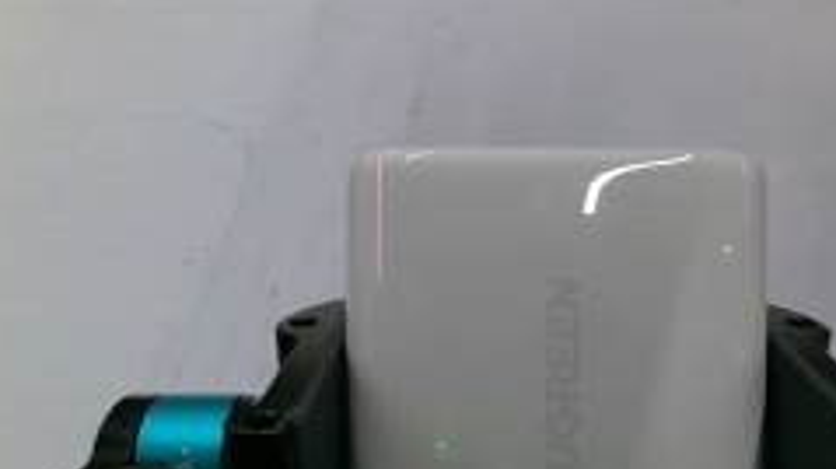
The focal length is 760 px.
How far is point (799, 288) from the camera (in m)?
0.271
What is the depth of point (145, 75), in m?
0.347
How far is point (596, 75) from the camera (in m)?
0.328
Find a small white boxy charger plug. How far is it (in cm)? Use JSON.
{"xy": [554, 299], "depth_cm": 8.6}
